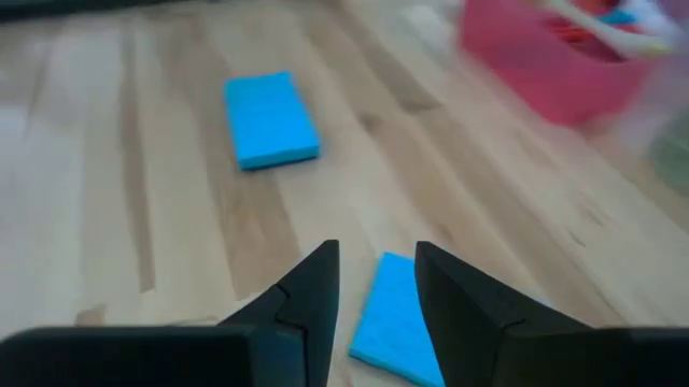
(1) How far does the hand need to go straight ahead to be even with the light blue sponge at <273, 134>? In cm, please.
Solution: around 17.7cm
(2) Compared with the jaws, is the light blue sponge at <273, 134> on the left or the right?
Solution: left
